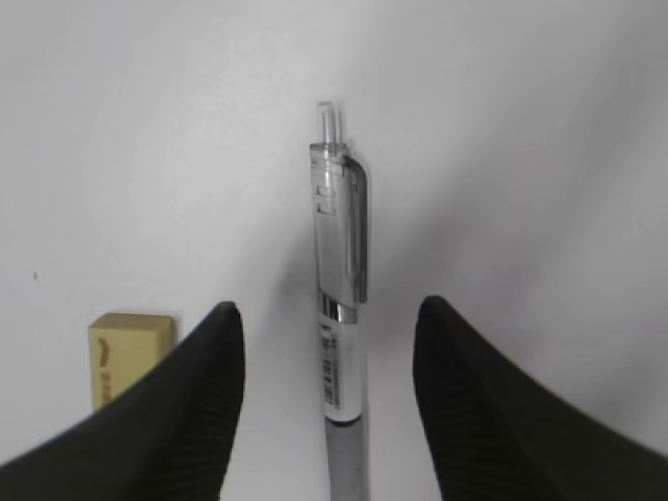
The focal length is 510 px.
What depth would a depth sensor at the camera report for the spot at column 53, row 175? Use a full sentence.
The depth of the spot at column 53, row 175 is 150 millimetres.
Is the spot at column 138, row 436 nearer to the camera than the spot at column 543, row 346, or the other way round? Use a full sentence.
Looking at the spot at column 543, row 346 and the spot at column 138, row 436, what sits nearer the lens is the spot at column 138, row 436.
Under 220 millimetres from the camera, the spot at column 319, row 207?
Yes
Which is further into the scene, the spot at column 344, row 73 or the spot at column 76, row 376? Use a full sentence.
Of the two, the spot at column 344, row 73 and the spot at column 76, row 376, the farther is the spot at column 76, row 376.
